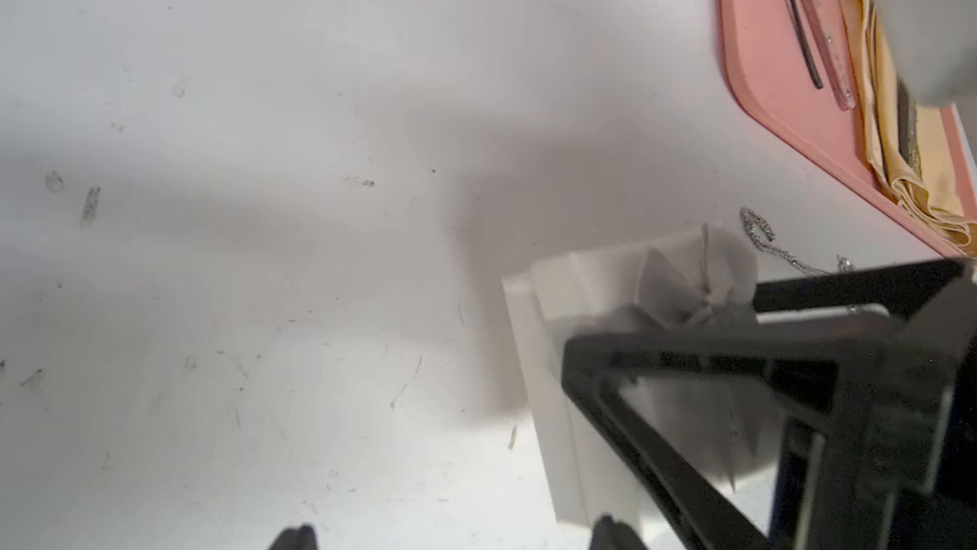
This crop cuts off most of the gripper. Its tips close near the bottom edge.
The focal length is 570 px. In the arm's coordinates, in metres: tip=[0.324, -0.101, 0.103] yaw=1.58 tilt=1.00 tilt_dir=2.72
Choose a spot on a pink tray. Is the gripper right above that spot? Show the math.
Pink tray: at (750, 20)
Where the gripper would land: (283, 522)
Gap right in the picture ~ 0.310 m
Gap up in the picture ~ 0.306 m
Picture right, in the arm's axes = (cos(yaw), sin(yaw)) = (cos(1.58), sin(1.58)) = (-0.009, 1.000)
Picture up, in the arm's axes = (-sin(yaw), cos(yaw)) = (-1.000, -0.009)
Move = gap right * picture right + gap up * picture up = 0.310 * (-0.009, 1.000) + 0.306 * (-1.000, -0.009) = (-0.309, 0.307) m
Goal = tip + move = (0.324, -0.101) + (-0.309, 0.307) = (0.015, 0.206) m
Distance to move = sqrt((-0.309)**2 + 0.307**2) = 0.436 m
Lined up (within 0.02 m)? 0.436 >= 0.02, so no
